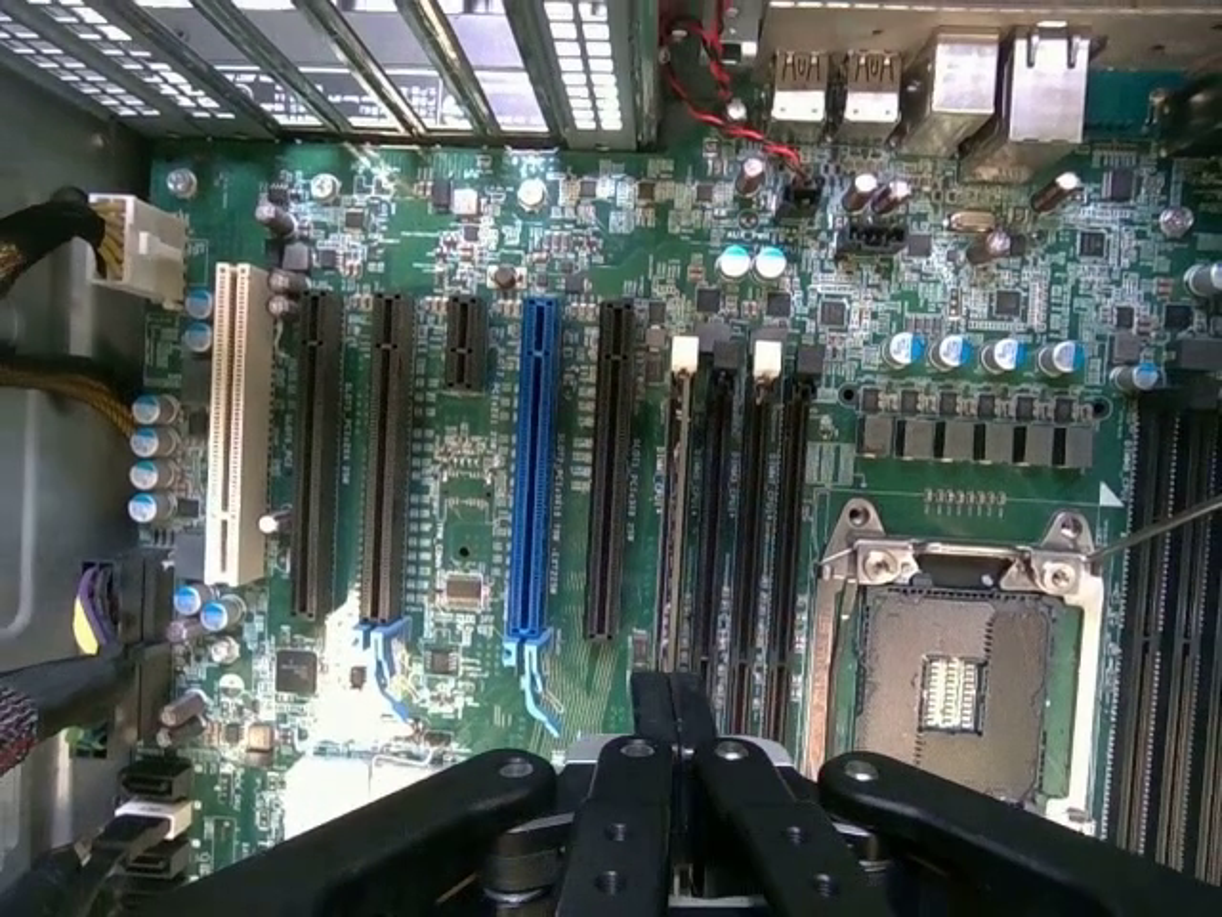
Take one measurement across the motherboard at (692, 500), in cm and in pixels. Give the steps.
Real size ≈ 26.8 cm
Endpoints: (142, 507), (1131, 496)
Size in pixels = √((1131 - 142)² + (507 - 496)²) = 989 px
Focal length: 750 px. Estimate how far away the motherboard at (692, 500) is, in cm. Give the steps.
Distance from the camera = focal length × real size / size in pixels = 750 × 26.8 / 989 = 20.3 cm
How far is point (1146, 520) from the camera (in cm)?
19.5
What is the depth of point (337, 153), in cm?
20.9
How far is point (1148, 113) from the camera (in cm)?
19.1
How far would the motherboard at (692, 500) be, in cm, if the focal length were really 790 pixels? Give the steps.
Distance from the camera = focal length × real size / size in pixels = 790 × 26.8 / 989 = 21.4 cm
